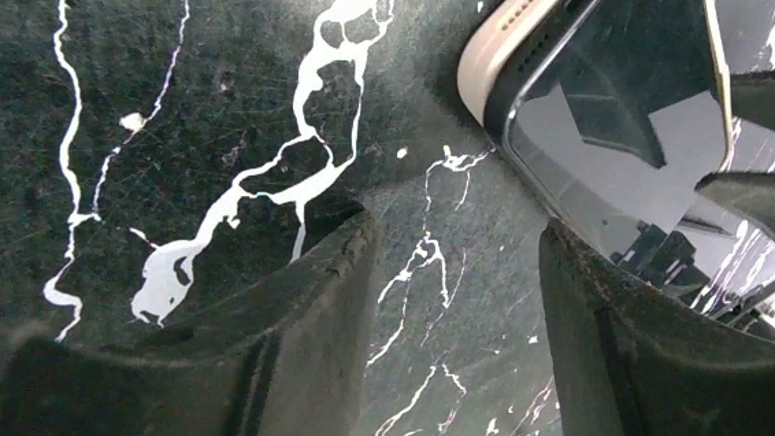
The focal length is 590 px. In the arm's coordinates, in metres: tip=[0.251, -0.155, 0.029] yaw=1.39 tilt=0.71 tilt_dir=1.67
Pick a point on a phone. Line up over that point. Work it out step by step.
Phone: pixel (590, 77)
Spot straight below the gripper: (424, 193)
Error right in the image ≈ 0.042 m
Error up in the image ≈ 0.028 m
Image right, in the arm's axes = (cos(yaw), sin(yaw)) = (cos(1.39), sin(1.39)) = (0.180, 0.984)
Image up, in the arm's axes = (-sin(yaw), cos(yaw)) = (-0.984, 0.180)
Move = error right × image right + error up × image up = 0.042 × (0.180, 0.984) + 0.028 × (-0.984, 0.180) = (-0.020, 0.046) m
New position = tip + move = (0.251, -0.155) + (-0.020, 0.046) = (0.231, -0.109) m
Length of the move = √((-0.020)² + 0.046²) = 0.050 m
Lined up before moving (within 0.02 m)? 0.050 ≥ 0.02, so no
